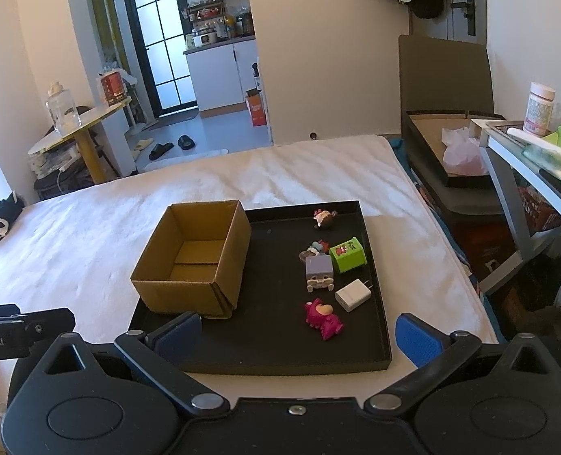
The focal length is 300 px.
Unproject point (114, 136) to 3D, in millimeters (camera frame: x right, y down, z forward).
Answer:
(-1236, -683, 1943)

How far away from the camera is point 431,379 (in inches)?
2.33

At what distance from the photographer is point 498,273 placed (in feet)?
2.330

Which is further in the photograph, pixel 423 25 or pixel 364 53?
pixel 364 53

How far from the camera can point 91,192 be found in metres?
1.019

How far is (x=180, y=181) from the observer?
92.1 centimetres

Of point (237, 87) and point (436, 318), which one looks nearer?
point (436, 318)

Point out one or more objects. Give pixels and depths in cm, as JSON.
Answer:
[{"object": "black tray", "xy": [273, 339], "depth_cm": 44.4}, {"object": "green cube", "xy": [348, 254], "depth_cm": 49.6}, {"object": "empty open cardboard box", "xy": [193, 268], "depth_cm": 57.6}, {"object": "white charger", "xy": [353, 295], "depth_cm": 46.6}, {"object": "pink bear toy", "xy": [323, 319], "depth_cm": 43.4}, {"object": "plastic bag", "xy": [451, 157], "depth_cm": 70.7}]

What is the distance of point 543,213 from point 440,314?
39.1 cm

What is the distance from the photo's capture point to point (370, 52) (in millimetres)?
1575

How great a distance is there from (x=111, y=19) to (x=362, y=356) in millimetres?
3997

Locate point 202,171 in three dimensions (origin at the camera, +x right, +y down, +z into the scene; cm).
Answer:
(-24.9, -18.0, 94.2)

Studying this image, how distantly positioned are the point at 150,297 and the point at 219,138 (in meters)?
2.228

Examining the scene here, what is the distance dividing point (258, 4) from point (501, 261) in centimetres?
174.9

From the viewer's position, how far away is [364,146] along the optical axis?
0.887 metres

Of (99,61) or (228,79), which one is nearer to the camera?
(99,61)

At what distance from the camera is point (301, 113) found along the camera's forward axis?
1.846 m

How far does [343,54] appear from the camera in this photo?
1.593 meters
